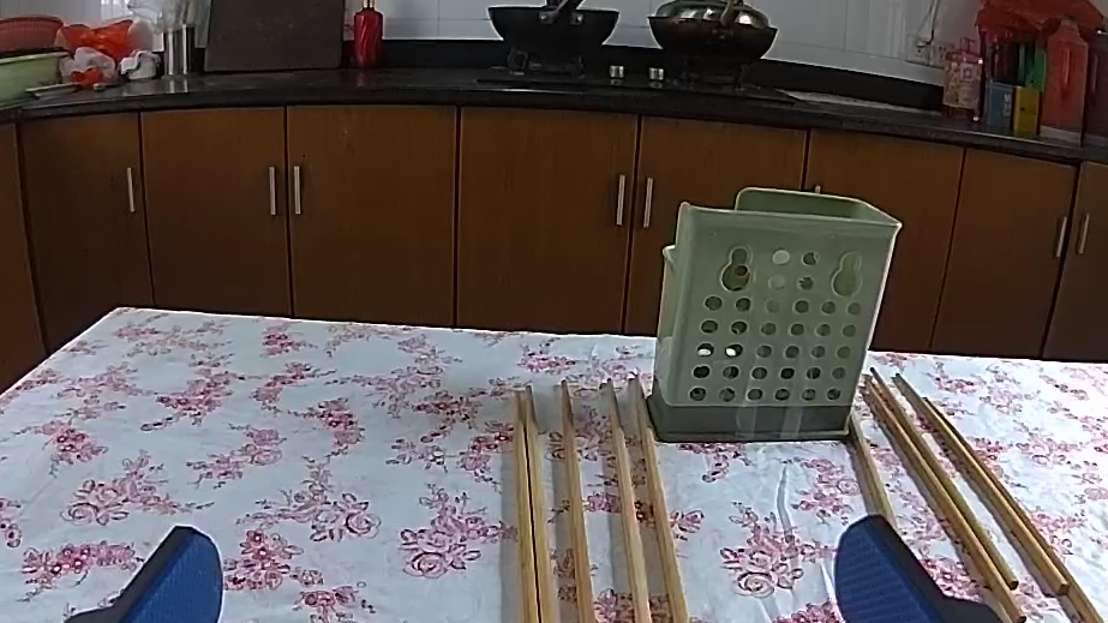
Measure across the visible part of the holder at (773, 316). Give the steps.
True size ≈ 15.4 cm
Edge pixels: (760, 440), (788, 191)
Size in pixels = sqrt((788 - 760)^2 + (440 - 191)^2) = 251 px
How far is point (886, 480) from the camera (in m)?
0.387
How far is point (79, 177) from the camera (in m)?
1.530
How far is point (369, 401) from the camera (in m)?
0.454
